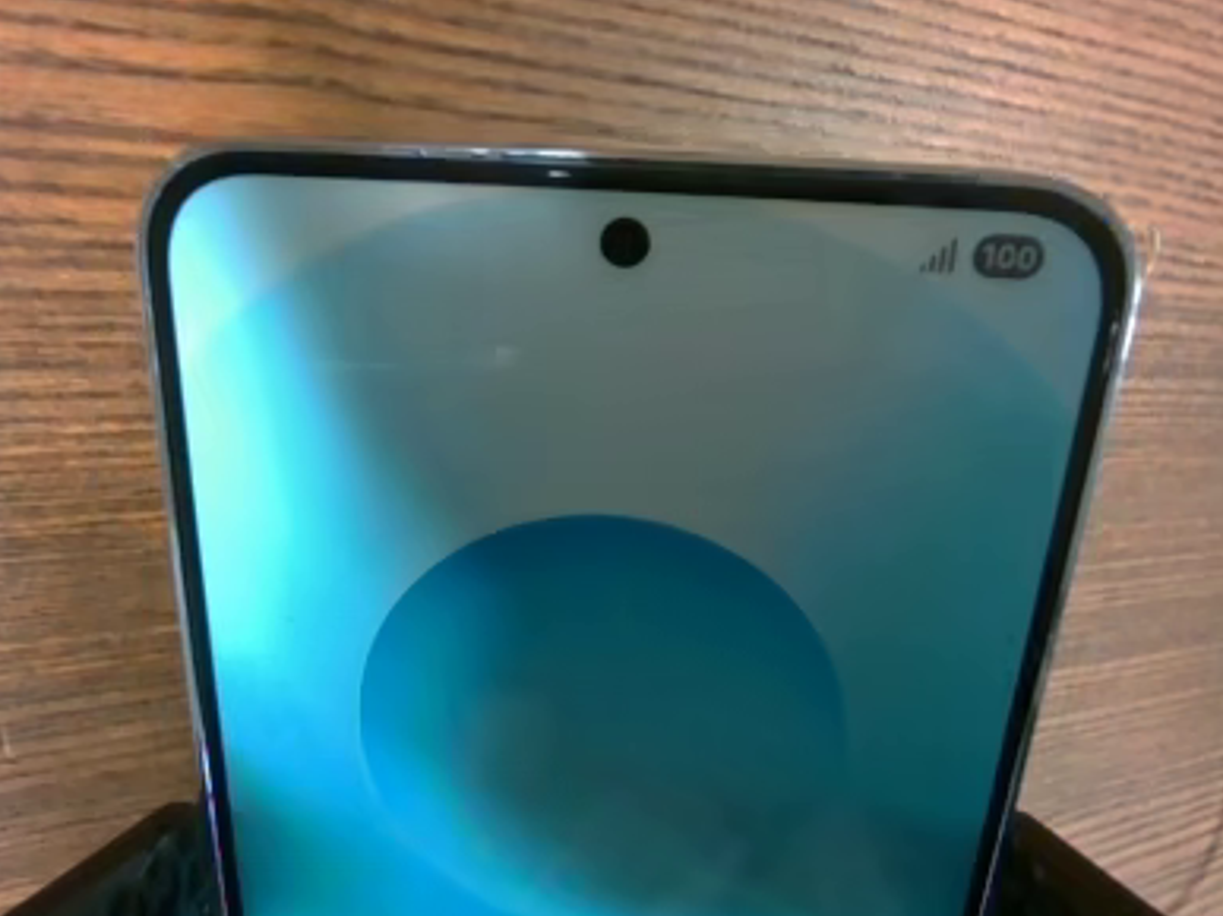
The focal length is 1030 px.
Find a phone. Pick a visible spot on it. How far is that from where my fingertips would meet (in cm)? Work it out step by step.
Where the fingertips would meet: at (588, 862), depth ≈ 9.5 cm
Phone: at (636, 421), depth ≈ 7.4 cm
Ahead = object depth - fingertip depth = 7.4 - 9.5 = -2.1 cm
Right of the fingertips ≈ 0.4 cm
Down from the fingertips ≈ -3.9 cm
Total distance = sqrt(ahead^2 + right^2 + down^2) = sqrt((-2.1)^2 + 0.4^2 + (-3.9)^2) = 4.4 cm
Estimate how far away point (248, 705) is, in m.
0.082
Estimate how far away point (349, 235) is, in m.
0.069
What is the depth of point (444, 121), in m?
0.115
